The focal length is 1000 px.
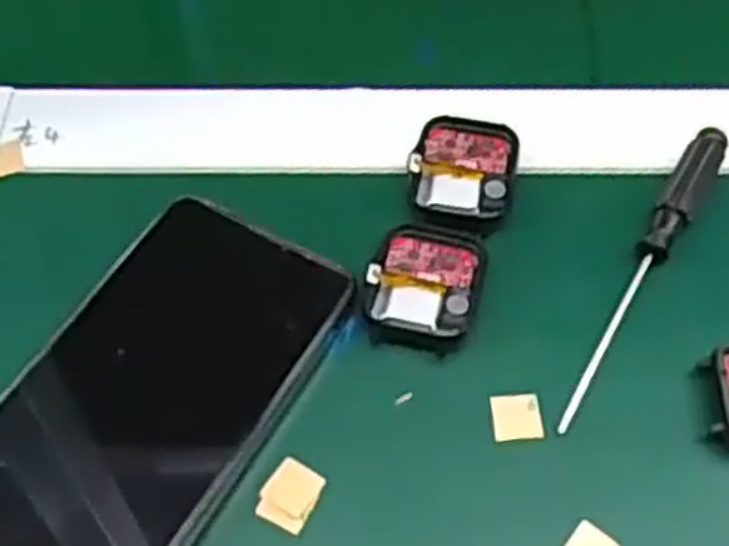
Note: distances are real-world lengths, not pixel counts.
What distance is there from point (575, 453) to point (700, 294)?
2.89 inches

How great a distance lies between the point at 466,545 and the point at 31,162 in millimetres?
218

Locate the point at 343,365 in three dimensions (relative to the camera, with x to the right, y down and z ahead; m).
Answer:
(-0.007, 0.031, 0.334)

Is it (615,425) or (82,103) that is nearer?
(615,425)

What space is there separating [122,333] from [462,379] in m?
0.456

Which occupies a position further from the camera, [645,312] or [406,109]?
[406,109]

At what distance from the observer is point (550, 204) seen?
0.362 metres

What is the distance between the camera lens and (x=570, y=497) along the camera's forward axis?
1.017 feet

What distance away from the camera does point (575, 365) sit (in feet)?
1.093

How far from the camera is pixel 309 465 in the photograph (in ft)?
1.039

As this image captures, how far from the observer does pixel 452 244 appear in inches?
13.85

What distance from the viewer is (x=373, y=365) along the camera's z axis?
1.092 ft

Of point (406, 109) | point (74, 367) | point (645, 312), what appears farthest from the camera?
point (74, 367)

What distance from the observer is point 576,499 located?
310 millimetres

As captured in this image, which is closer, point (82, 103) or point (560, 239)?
point (560, 239)

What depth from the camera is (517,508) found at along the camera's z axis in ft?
1.012

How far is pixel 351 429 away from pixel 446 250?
7.2 cm

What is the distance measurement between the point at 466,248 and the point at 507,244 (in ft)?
0.049

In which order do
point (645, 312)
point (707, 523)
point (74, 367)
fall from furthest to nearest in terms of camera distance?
point (74, 367)
point (645, 312)
point (707, 523)

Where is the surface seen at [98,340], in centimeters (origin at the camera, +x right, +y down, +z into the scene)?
(-19.1, 4.9, 72.5)

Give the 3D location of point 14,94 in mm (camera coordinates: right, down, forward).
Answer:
(-140, -71, 402)

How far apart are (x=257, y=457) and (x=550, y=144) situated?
0.158m

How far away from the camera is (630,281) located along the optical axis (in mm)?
346
